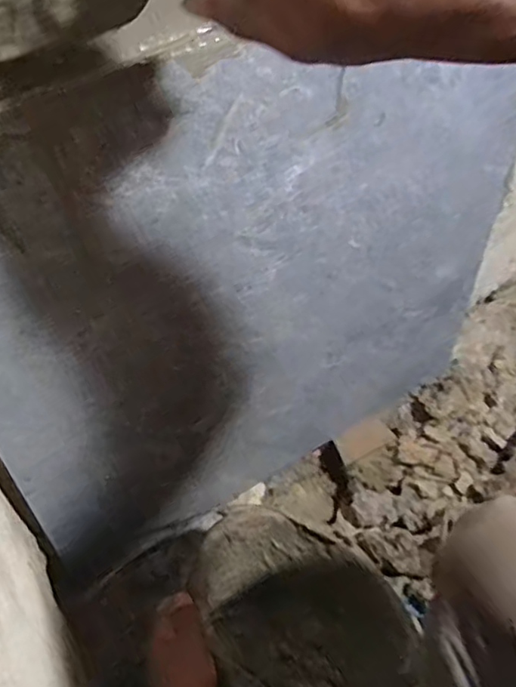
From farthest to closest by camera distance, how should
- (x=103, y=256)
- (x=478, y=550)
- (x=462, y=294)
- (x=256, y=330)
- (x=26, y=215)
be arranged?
(x=462, y=294) → (x=256, y=330) → (x=478, y=550) → (x=103, y=256) → (x=26, y=215)

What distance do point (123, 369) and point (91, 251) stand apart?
0.432ft

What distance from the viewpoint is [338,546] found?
0.710 meters

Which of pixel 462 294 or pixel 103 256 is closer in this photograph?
pixel 103 256

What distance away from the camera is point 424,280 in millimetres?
716

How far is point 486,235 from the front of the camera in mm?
758

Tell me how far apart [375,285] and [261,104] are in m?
0.301

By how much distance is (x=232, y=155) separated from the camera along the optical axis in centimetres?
42.3

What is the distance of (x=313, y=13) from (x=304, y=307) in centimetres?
39.8

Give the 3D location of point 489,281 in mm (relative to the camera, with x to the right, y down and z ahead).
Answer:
(328, -97, 885)

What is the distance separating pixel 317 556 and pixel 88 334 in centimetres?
40.9

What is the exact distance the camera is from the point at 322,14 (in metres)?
0.225

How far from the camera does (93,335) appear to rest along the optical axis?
46.1 centimetres

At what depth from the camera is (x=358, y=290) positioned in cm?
64.7

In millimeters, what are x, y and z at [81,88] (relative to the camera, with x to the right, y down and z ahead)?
(-106, -154, 328)

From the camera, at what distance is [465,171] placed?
622mm

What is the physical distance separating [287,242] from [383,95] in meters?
0.146

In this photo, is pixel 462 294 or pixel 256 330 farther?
pixel 462 294

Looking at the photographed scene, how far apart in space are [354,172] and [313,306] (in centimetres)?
15.5

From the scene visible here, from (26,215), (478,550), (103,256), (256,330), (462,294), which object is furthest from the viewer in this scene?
(462,294)

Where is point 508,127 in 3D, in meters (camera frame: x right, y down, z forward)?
(0.254, -0.226, 0.610)

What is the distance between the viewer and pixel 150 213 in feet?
1.365
